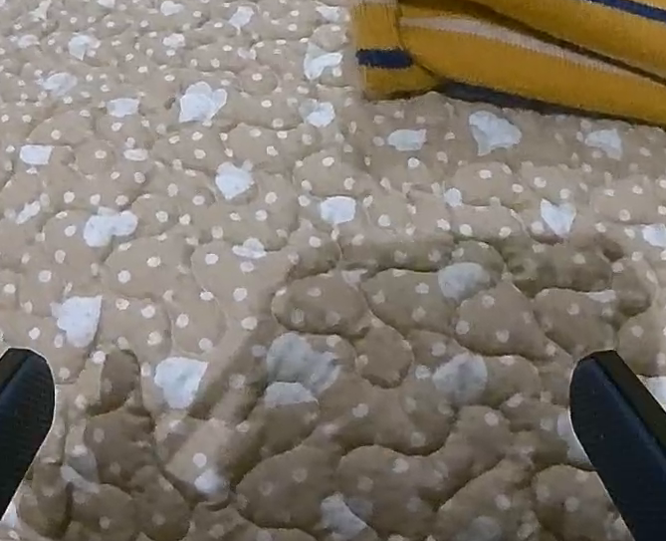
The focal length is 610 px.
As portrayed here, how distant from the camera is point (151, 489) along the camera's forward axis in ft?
0.45

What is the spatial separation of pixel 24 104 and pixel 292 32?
0.336 feet

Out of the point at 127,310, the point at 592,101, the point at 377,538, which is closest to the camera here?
the point at 377,538

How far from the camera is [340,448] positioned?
13.7cm

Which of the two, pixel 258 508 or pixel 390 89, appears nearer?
pixel 258 508

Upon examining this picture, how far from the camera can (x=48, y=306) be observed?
0.496ft

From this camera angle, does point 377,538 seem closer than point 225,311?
Yes

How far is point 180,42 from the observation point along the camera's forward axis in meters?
0.21

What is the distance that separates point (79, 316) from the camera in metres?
0.15

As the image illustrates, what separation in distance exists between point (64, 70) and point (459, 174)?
149 millimetres

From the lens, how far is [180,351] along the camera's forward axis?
0.15m

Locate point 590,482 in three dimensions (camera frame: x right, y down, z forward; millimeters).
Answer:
(61, 52, 132)

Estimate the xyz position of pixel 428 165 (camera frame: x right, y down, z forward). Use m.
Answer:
(0.028, -0.031, 0.178)

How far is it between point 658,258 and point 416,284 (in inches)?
2.82

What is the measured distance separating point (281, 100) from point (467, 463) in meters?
0.13

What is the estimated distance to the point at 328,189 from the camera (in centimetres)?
17.5

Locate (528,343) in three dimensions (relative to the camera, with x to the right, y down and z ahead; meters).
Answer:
(0.048, 0.019, 0.147)

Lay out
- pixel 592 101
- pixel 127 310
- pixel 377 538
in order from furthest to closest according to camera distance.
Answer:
pixel 592 101, pixel 127 310, pixel 377 538

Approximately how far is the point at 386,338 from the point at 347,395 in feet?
0.06

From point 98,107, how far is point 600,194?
0.543ft

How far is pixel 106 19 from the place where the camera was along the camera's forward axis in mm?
222

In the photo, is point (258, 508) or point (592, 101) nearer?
point (258, 508)

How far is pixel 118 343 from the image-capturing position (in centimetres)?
14.7
